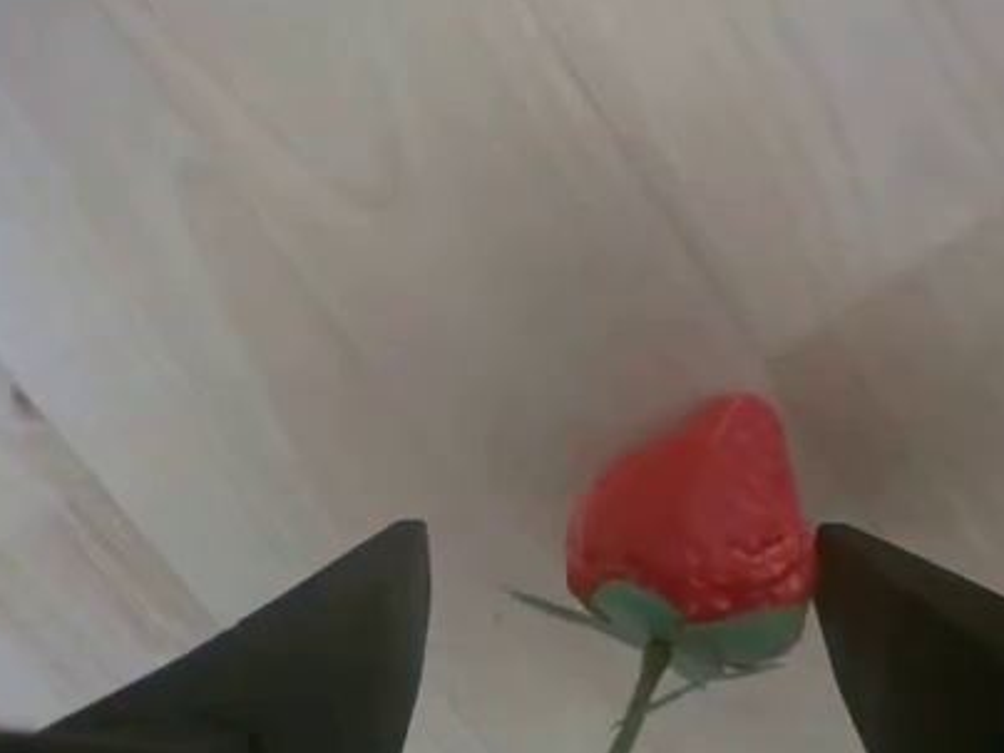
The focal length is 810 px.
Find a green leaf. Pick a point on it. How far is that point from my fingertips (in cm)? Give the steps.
Where the fingertips would meet: pixel (643, 561), depth ≈ 10.9 cm
Green leaf: pixel (746, 639), depth ≈ 9.7 cm
Ahead = object depth - fingertip depth = 9.7 - 10.9 = -1.2 cm
Right of the fingertips ≈ 1.1 cm
Down from the fingertips ≈ 0.8 cm
Total distance = √(ahead² + right² + down²) = √((-1.2)² + 1.1² + 0.8²) = 1.8 cm
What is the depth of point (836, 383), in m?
0.111
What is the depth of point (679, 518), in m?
0.096
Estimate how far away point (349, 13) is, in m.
0.104
